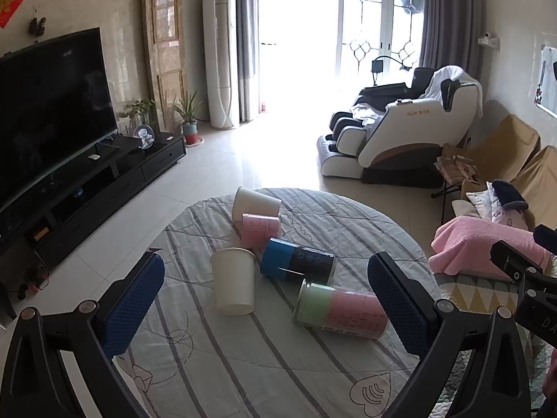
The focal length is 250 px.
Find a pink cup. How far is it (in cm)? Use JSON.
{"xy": [257, 229], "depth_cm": 41.0}
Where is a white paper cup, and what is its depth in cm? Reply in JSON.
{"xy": [233, 265], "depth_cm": 33.8}
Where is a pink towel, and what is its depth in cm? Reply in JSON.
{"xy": [461, 243], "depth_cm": 62.5}
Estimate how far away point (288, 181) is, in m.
1.910
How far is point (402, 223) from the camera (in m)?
1.459
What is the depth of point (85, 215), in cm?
127.4
